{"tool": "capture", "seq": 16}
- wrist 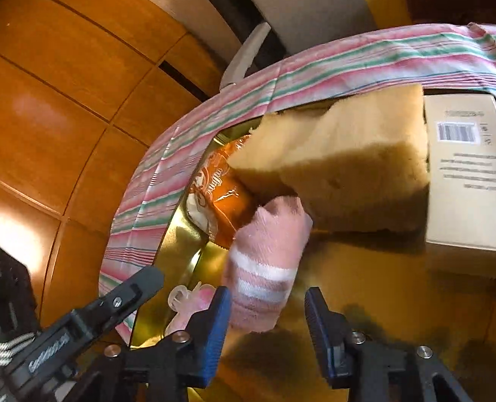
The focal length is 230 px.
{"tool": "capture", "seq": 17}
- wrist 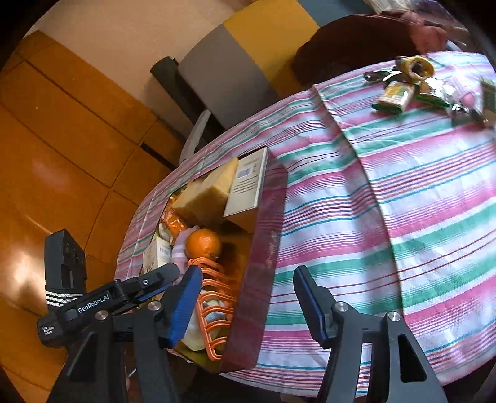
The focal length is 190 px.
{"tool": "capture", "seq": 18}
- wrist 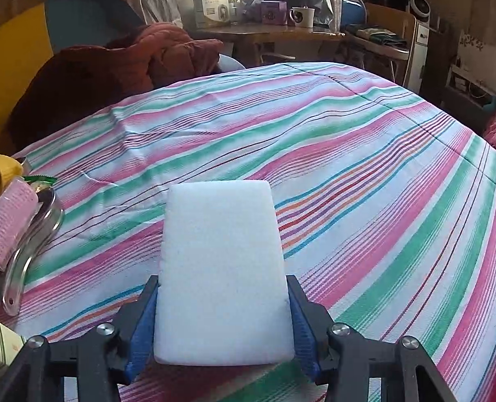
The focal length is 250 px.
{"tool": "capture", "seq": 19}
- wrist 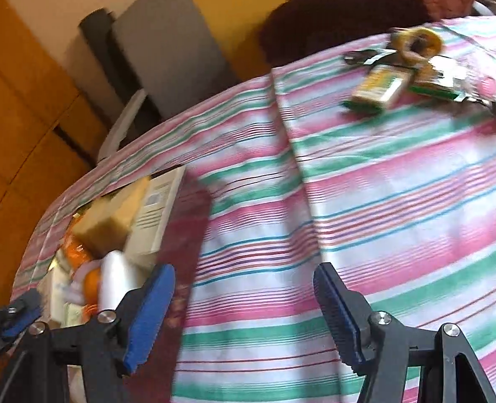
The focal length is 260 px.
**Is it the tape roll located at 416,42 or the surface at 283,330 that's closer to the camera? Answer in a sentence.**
Pretty sure it's the surface at 283,330.

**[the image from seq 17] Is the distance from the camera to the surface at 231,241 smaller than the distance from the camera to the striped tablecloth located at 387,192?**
No

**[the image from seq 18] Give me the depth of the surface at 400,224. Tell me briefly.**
Depth: 15.4 cm.

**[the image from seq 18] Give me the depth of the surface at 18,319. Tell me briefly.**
9.8 cm.

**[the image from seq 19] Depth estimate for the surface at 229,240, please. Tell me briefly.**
Somewhere near 23.5 cm.

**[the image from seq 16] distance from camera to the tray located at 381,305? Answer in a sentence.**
The depth is 11.8 cm.

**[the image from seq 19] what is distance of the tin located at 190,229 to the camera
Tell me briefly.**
Depth: 23.6 cm.

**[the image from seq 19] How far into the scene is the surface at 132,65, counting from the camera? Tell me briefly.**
Roughly 88.6 cm from the viewpoint.

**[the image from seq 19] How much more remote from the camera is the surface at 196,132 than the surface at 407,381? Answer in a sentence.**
The surface at 196,132 is 29.4 cm farther back.

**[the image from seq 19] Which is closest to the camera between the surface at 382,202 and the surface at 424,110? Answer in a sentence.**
The surface at 382,202 is closest.

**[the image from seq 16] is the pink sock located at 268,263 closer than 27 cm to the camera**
Yes

